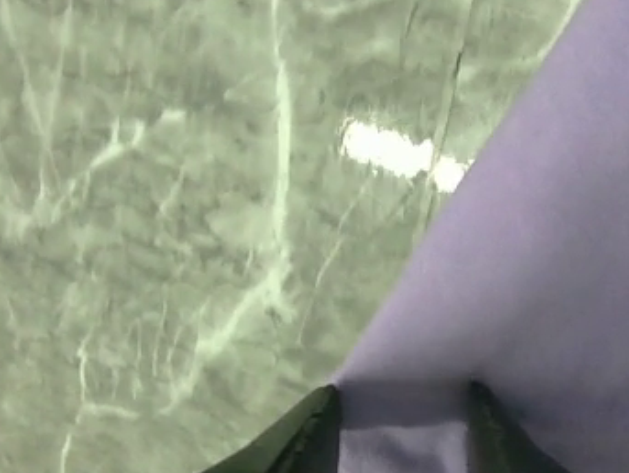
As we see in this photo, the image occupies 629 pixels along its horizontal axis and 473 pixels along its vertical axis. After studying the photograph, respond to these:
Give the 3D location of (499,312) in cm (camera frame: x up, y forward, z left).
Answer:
(-1.4, 13.1, -3.5)

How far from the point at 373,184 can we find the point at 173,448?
0.126 m

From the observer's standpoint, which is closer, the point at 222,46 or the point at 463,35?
the point at 463,35

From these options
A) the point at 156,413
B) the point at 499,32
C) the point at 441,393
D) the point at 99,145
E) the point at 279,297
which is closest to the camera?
the point at 499,32

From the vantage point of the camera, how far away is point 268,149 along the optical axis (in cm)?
16.3

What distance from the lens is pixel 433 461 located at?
153 millimetres

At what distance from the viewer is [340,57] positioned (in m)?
0.143

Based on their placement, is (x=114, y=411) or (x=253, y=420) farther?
(x=114, y=411)

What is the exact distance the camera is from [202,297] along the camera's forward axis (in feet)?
0.637

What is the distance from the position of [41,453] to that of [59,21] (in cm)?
17.4

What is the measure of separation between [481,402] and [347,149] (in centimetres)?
5.7

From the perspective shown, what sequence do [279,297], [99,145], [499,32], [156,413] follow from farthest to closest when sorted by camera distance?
1. [156,413]
2. [99,145]
3. [279,297]
4. [499,32]

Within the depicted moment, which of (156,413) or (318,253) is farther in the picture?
(156,413)

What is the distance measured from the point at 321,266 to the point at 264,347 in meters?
0.033

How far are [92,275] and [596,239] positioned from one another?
154mm

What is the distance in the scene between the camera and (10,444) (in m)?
0.303

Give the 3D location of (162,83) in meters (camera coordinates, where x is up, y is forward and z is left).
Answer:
(0.034, 0.176, 0.034)

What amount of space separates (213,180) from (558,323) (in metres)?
0.089

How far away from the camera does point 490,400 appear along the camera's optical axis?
127 millimetres

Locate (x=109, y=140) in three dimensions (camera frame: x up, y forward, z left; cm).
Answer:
(2.4, 19.6, 5.1)

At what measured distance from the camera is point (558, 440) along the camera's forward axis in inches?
5.33

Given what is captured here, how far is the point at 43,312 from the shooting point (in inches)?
9.77

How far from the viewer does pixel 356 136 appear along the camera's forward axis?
0.481 ft
